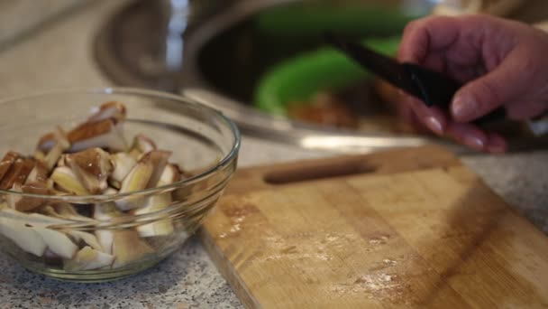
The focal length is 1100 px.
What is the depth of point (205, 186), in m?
0.81
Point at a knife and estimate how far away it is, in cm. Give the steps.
Position in the image: (408, 78)
Endpoints: (324, 36), (502, 119)
Span in pixels = √((502 - 324)² + (119 - 36)²) = 196 px
Actual span ≈ 16.2 cm
Depth = focal length · actual span / span in pixels = 1100 · 16.2 / 196 = 90.9 cm
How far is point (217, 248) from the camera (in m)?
0.84
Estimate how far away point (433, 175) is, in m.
0.95
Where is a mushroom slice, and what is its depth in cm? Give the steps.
Position in the image: (159, 205)
Endpoints: (150, 236), (172, 164)
Span in pixels = √((172 - 150)² + (236 - 164)²) = 75 px
Actual span ≈ 5.4 cm
Depth = focal length · actual span / span in pixels = 1100 · 5.4 / 75 = 79.2 cm
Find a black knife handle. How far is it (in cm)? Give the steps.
Position in the image: (442, 92)
Endpoints: (402, 64), (498, 121)
Span in pixels = √((498 - 402)² + (121 - 64)²) = 112 px
Actual span ≈ 9.3 cm
Depth = focal length · actual span / span in pixels = 1100 · 9.3 / 112 = 91.3 cm
